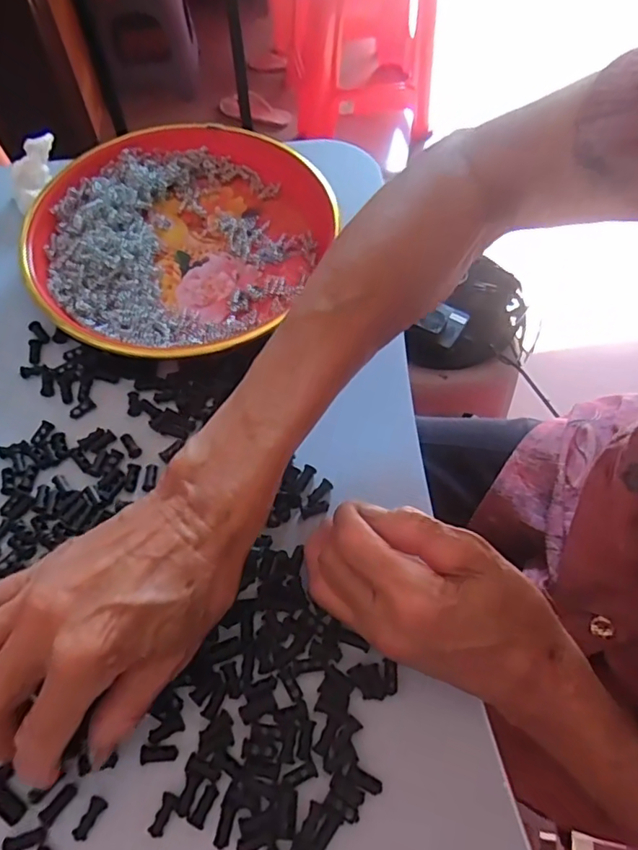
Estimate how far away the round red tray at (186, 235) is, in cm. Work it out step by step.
Endpoints: (20, 233), (338, 231)
Actual size: about 23.2 cm
Size in pixels = sqrt((338 - 20)^2 + (233 - 231)^2) = 318 px
Focal length: about 550 px
Depth = focal length * actual size / size in pixels = 550 * 23.2 / 318 = 40.1 cm
